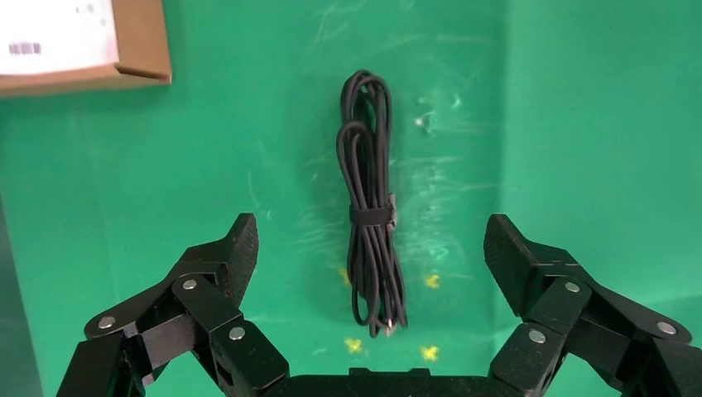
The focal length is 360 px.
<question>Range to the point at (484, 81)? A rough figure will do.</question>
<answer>23 cm</answer>
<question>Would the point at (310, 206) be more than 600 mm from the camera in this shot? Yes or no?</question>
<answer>no</answer>
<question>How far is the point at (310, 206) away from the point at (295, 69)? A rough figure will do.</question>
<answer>10 cm</answer>
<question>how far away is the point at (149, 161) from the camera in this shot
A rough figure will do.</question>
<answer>29 cm</answer>
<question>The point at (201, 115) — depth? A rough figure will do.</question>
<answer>27 cm</answer>
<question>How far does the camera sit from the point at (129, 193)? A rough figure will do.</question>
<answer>30 cm</answer>
